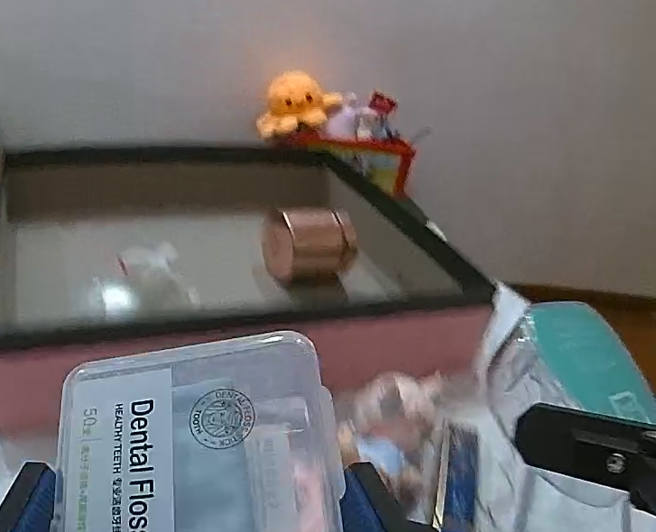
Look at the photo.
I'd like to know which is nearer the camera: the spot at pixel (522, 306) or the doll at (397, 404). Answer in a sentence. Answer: That's the doll at (397, 404).
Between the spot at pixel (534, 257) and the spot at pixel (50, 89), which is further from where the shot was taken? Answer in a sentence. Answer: It's the spot at pixel (534, 257).
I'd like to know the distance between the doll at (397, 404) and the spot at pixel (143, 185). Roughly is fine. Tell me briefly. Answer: Just about 28 centimeters.
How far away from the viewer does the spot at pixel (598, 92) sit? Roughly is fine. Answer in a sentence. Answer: The spot at pixel (598, 92) sits about 170 centimeters away.
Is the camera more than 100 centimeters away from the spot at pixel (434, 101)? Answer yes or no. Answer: Yes
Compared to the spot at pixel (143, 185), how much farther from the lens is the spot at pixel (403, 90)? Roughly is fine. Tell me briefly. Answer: 110 centimeters farther.
